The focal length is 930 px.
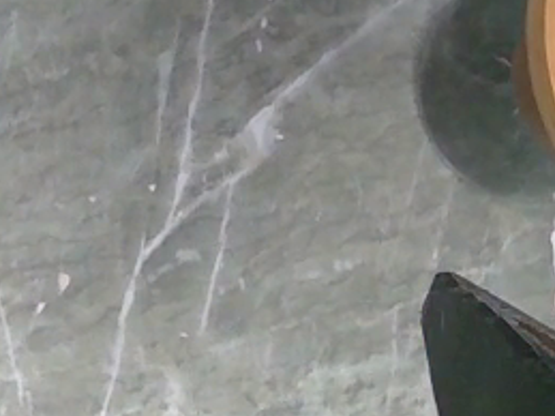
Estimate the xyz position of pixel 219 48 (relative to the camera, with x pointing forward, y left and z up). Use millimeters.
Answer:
(351, 23, 61)

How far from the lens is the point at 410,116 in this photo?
0.363m

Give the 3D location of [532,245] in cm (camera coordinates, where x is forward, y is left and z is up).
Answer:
(37.4, -9.9, -1.4)

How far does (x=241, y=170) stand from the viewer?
35.5cm

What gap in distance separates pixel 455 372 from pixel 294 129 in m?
0.230

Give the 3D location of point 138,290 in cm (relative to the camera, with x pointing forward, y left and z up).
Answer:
(35.3, 5.4, -3.1)

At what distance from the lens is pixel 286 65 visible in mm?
355

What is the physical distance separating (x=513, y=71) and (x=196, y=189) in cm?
12.8

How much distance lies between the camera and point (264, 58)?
35.4cm

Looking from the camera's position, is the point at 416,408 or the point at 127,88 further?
the point at 416,408

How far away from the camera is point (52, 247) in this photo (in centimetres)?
34.7

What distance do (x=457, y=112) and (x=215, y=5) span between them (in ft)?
0.336

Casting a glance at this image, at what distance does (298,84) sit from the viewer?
0.357 m

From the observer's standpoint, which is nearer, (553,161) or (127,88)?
(127,88)

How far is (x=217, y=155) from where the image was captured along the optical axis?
354mm

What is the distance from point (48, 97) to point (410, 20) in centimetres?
14.2

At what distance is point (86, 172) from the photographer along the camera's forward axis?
0.347 metres

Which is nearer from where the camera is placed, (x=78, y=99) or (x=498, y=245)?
(x=78, y=99)

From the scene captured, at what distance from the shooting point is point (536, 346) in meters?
0.110

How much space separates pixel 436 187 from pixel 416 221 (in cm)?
1.5

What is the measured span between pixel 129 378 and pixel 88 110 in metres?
0.104
